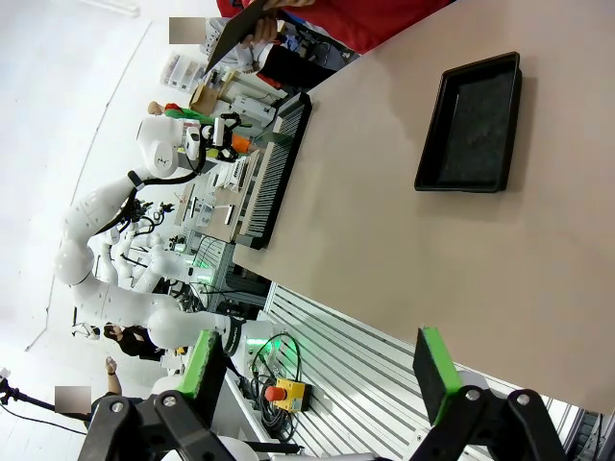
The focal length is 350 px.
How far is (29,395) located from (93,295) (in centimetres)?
360.1

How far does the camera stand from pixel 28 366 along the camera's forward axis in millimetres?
3246

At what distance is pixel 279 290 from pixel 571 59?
1054 millimetres

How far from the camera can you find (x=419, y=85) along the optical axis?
54.0 centimetres

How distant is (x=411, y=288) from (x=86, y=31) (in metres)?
6.247

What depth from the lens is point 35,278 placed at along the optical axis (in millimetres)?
4259

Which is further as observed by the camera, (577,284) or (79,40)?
(79,40)

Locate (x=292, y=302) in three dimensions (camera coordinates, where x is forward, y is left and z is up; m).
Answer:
(1.059, 0.050, -0.198)

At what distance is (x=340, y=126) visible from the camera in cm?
77.0

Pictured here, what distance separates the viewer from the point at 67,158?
4.355 metres

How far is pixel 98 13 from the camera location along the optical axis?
4.092 m

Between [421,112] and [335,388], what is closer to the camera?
[421,112]

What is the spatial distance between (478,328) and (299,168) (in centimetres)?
68.5

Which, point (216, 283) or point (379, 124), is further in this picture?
point (216, 283)

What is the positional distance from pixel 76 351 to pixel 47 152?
3.125m

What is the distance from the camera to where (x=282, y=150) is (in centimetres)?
103.1

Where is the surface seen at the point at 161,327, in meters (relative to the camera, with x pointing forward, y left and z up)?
(0.909, 0.420, -0.254)

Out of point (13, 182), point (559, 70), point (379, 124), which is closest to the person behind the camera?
point (559, 70)

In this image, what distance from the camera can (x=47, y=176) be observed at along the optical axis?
4216 mm

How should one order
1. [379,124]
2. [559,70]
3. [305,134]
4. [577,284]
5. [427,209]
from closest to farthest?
[577,284] < [559,70] < [427,209] < [379,124] < [305,134]

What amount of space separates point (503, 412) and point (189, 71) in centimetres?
597.4

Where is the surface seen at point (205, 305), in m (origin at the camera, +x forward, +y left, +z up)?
(2.078, 0.648, -0.425)

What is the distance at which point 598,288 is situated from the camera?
0.723 ft
